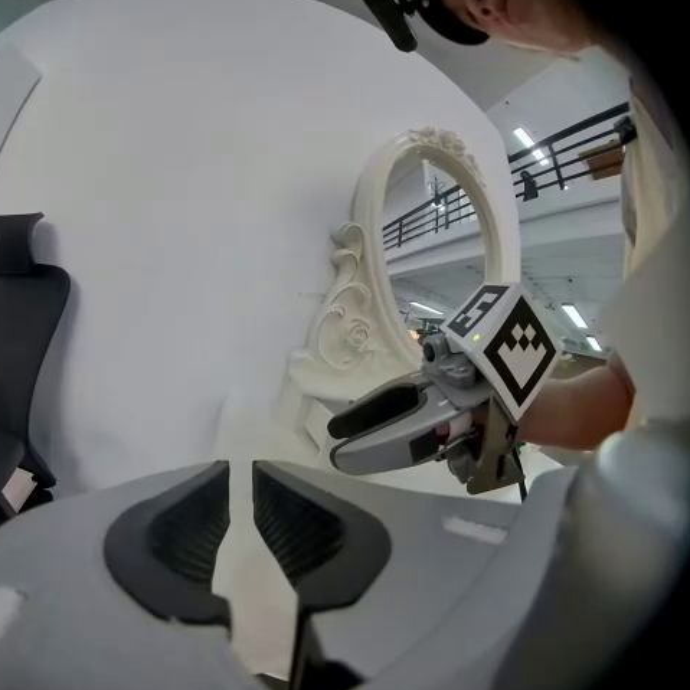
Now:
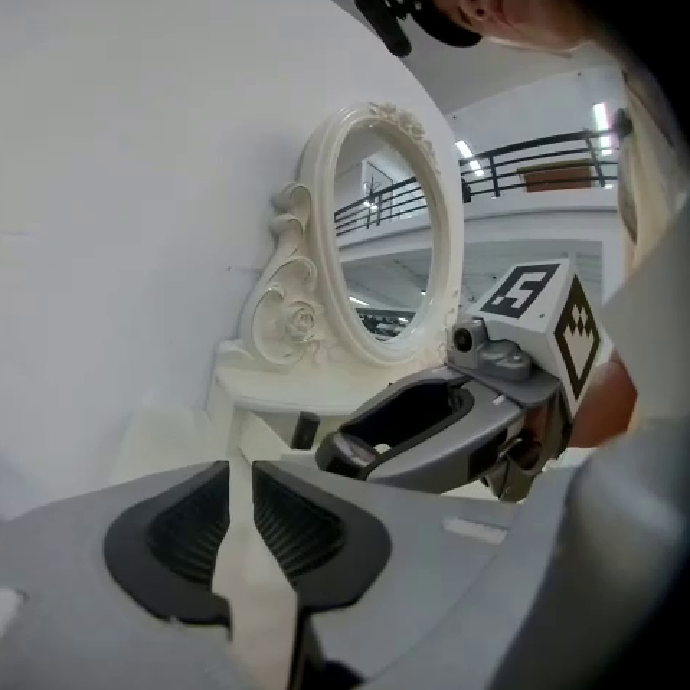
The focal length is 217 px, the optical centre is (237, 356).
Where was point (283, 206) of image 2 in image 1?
[341, 241]
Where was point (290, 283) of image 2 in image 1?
[348, 304]
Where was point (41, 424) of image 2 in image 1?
[149, 406]
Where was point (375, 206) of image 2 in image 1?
[442, 208]
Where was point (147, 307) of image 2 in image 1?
[238, 323]
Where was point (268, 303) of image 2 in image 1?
[331, 320]
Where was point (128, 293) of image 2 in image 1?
[225, 313]
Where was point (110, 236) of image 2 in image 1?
[210, 271]
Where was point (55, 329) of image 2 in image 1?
[169, 337]
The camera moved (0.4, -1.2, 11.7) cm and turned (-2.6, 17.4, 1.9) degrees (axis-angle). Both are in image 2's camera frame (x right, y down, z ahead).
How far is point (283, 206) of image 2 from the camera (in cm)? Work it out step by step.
In image 1: (341, 241)
Lens distortion: too large to triangulate
Depth by eye ≈ 33.4 cm
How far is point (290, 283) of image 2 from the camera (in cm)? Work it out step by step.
In image 1: (348, 304)
Lens distortion: too large to triangulate
Depth by eye ≈ 34.8 cm
